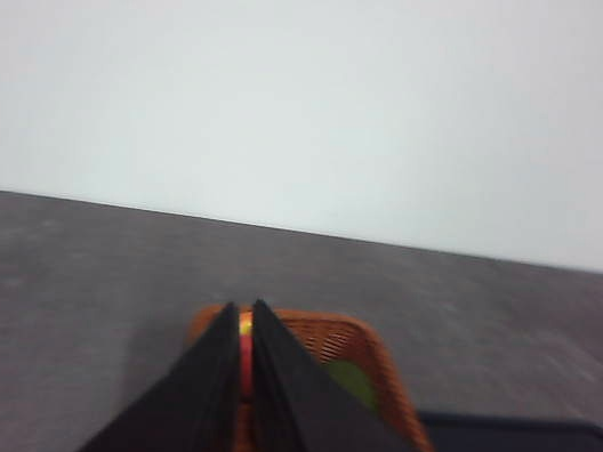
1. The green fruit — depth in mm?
~474 millimeters.
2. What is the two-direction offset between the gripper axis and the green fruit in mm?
Right by 92 millimeters; down by 251 millimeters.
